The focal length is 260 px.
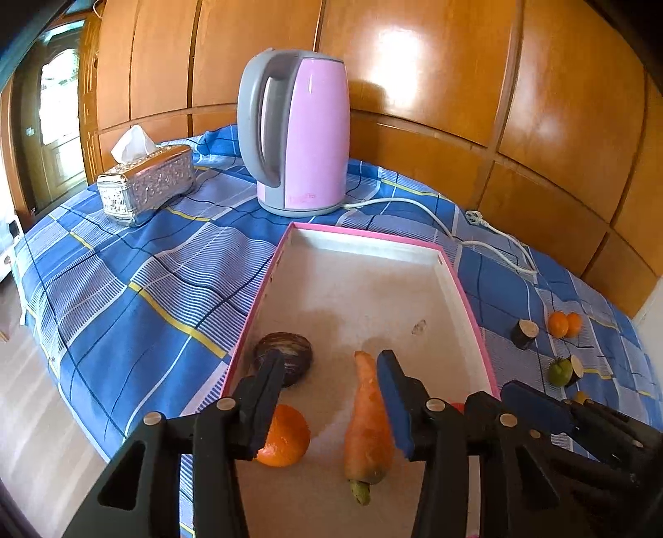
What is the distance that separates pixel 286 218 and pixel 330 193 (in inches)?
2.89

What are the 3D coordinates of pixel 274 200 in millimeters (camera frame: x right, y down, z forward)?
(-77, -125, 344)

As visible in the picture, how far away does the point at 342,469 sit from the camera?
0.428ft

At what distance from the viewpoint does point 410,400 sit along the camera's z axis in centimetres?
7.9

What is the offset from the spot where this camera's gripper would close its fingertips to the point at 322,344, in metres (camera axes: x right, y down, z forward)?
(-0.005, 0.011, 0.072)

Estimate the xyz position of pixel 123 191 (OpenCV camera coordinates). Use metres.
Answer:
(-0.318, -0.149, 0.278)

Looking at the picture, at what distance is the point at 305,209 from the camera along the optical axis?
350 mm

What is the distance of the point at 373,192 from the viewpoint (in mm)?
464

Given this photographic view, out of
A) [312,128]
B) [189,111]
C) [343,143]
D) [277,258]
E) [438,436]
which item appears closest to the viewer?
[438,436]

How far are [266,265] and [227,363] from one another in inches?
5.01

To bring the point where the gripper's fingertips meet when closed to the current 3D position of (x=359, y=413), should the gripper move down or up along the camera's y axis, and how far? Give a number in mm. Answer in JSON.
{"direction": "down", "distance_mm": 42}

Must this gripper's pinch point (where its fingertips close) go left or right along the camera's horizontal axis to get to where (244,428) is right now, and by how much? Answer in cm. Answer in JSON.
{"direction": "left", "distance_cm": 2.7}

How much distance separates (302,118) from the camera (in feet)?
0.873

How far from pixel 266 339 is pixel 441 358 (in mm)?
149

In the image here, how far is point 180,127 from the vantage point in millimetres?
553

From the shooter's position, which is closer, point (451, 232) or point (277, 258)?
point (277, 258)

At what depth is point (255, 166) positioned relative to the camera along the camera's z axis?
27.1 centimetres

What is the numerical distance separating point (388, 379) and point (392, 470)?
9.0 centimetres

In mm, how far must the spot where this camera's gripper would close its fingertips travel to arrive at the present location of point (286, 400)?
61

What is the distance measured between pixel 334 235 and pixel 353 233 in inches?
0.86

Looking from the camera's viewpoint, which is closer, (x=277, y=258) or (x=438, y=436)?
(x=438, y=436)

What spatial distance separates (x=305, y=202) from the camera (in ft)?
1.128

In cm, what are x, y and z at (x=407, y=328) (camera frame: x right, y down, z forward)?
(7.3, 3.7, 22.6)

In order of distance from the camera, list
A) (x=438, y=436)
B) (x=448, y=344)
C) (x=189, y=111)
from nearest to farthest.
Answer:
(x=438, y=436) < (x=448, y=344) < (x=189, y=111)

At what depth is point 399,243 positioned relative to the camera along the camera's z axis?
28.8 cm

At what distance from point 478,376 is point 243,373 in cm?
18.2
